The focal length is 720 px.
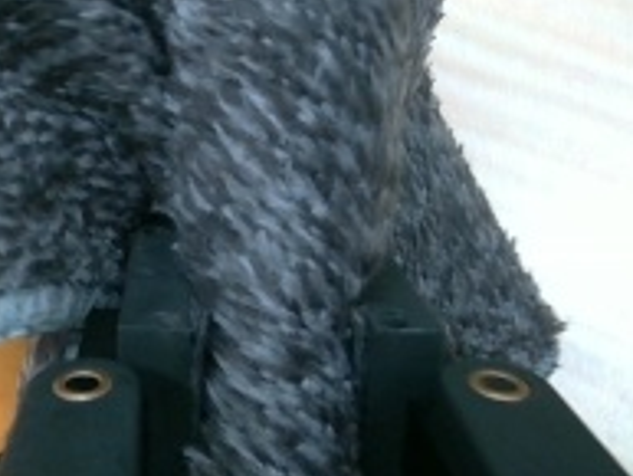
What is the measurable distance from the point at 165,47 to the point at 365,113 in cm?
2.5

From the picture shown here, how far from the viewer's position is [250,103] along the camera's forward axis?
0.245 ft

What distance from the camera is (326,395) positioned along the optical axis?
77mm

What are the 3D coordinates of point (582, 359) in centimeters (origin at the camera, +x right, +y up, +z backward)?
(6.1, -2.8, -18.2)

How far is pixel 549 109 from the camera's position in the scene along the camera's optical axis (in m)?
0.21

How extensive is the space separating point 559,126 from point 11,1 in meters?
0.16

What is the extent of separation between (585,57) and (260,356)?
0.563 feet

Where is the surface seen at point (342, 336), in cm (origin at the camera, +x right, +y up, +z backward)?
(0.2, -1.1, -7.9)

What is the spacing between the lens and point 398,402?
80 millimetres

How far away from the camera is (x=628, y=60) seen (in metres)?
0.21

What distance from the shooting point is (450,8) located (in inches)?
8.58

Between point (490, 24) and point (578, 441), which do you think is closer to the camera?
point (578, 441)

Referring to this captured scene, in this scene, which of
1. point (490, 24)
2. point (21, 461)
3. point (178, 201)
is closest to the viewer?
point (21, 461)

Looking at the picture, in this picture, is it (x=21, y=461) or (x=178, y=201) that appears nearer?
(x=21, y=461)

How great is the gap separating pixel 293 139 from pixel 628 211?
0.478 ft

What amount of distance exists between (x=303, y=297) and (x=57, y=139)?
37 mm

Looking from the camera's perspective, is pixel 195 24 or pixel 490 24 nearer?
pixel 195 24

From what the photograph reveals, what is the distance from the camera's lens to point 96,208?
90 millimetres

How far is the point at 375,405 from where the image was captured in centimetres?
8.0

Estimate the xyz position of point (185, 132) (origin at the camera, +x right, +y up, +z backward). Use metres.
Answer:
(-0.014, 0.012, -0.077)

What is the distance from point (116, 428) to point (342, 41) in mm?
45

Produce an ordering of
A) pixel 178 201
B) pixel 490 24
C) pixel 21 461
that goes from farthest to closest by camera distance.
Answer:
pixel 490 24
pixel 178 201
pixel 21 461

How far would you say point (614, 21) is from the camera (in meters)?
0.22
